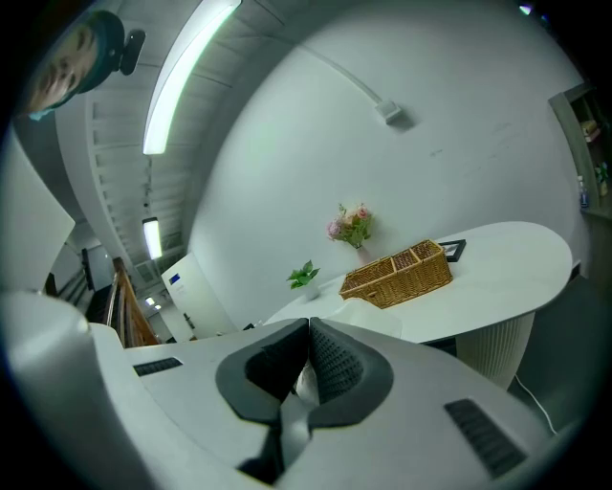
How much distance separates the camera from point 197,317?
2224 millimetres

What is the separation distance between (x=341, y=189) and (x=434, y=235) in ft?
1.727

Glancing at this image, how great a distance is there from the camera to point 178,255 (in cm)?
263.9

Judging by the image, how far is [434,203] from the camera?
53.3 cm

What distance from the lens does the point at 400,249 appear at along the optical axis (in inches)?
26.56

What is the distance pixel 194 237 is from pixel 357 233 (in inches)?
97.47

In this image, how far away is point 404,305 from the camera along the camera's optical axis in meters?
0.341

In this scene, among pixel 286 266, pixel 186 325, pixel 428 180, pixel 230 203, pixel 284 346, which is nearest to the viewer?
pixel 284 346

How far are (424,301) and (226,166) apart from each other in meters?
1.606

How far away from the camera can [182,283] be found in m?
2.227

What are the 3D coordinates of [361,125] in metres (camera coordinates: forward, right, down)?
(0.577, 0.264, -0.603)

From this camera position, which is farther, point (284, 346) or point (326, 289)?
point (326, 289)

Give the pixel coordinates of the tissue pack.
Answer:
(378, 322)

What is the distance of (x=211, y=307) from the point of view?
2299 mm

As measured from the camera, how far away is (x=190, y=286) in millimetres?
2259

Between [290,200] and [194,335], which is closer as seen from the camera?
[290,200]

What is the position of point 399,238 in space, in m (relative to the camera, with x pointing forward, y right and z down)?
(0.664, 0.456, -0.038)

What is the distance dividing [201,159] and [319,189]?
5.198 ft
